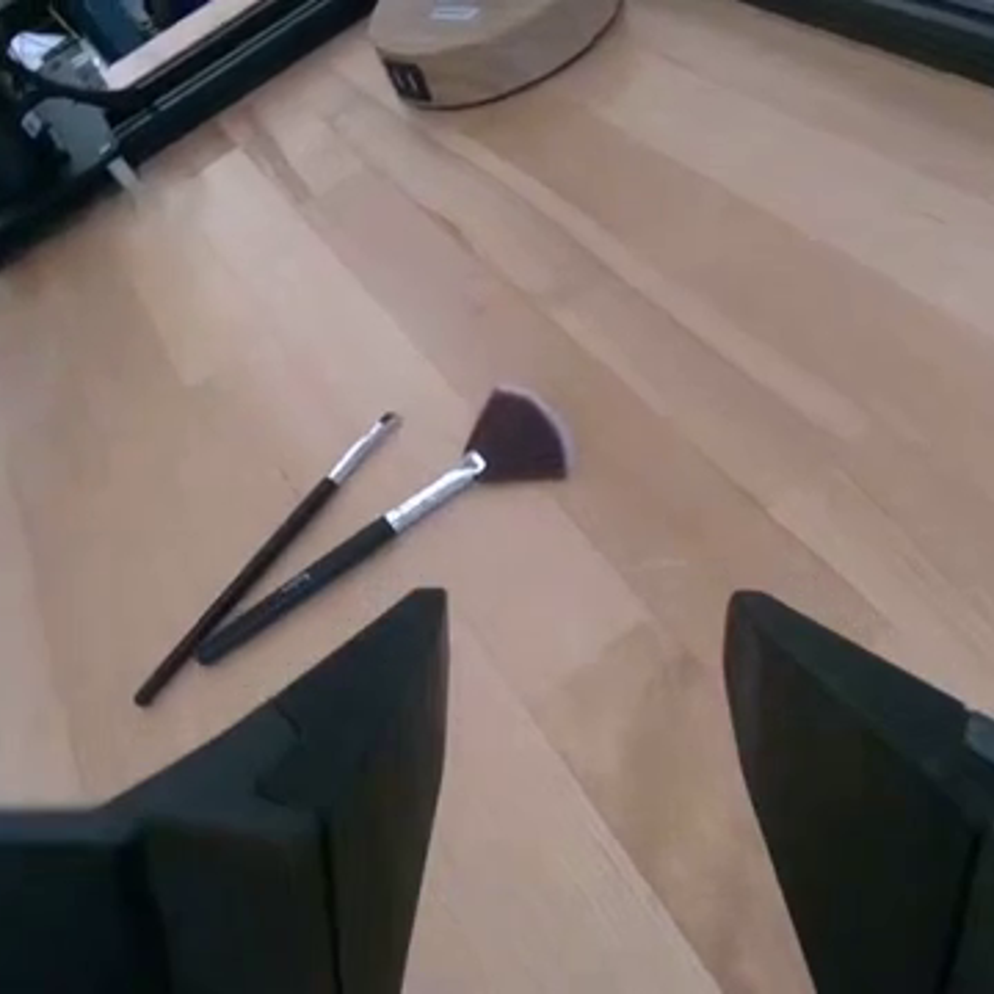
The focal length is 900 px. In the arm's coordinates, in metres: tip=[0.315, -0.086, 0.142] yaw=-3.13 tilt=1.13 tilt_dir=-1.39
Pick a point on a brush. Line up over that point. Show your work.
Brush: at (517, 445)
Where the gripper would land: (758, 972)
Offset right in the image: about -0.051 m
Offset up in the image: about 0.177 m
Image right, in the arm's axes = (cos(yaw), sin(yaw)) = (cos(-3.13), sin(-3.13)) = (-1.000, -0.012)
Image up, in the arm's axes = (-sin(yaw), cos(yaw)) = (0.012, -1.000)
Move = offset right * image right + offset up * image up = -0.051 * (-1.000, -0.012) + 0.177 * (0.012, -1.000) = (0.053, -0.176) m
Target = tip + move = (0.315, -0.086) + (0.053, -0.176) = (0.368, -0.262) m
Length of the move = sqrt(0.053^2 + (-0.176)^2) = 0.184 m
Lined up before moving (within 0.02 m)? 0.184 >= 0.02, so no
